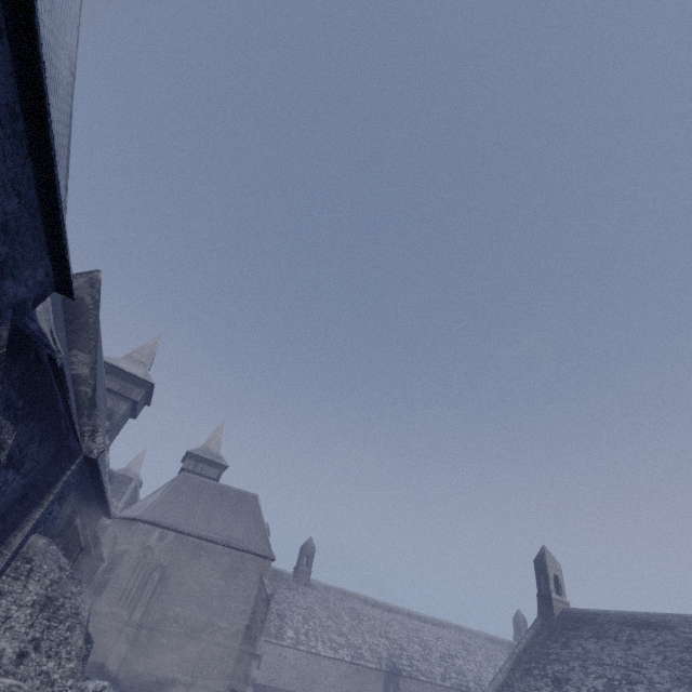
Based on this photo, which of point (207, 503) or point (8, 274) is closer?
point (8, 274)

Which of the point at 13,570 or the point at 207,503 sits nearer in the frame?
the point at 13,570

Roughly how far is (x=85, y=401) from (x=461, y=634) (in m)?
55.8

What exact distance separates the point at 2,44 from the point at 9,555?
12.0 metres

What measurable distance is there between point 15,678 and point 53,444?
560cm

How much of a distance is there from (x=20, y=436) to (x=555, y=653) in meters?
30.3

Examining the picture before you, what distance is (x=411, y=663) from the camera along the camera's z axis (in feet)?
123

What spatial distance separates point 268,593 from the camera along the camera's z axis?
24.0 metres

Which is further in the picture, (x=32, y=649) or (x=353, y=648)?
(x=353, y=648)

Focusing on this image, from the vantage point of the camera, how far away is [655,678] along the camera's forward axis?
1725cm

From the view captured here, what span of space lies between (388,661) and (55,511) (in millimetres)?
39735

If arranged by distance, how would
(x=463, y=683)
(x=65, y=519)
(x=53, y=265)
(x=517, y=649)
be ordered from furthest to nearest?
1. (x=463, y=683)
2. (x=517, y=649)
3. (x=65, y=519)
4. (x=53, y=265)

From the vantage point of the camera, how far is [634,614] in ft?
71.1

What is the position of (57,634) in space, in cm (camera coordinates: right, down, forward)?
(-772, 772, 927)

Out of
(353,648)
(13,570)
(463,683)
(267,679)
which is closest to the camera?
(13,570)

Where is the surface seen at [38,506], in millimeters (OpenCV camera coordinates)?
(-8939, 4666, 10055)

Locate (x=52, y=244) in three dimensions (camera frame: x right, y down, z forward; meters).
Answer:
(-4.29, -1.48, 5.05)

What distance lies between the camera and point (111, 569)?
22.2m

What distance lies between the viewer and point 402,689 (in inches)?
1379

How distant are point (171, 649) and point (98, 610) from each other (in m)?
5.06

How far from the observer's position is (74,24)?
5418mm

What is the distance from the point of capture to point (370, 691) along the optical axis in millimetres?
33656

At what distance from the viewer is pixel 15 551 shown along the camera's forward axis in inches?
376
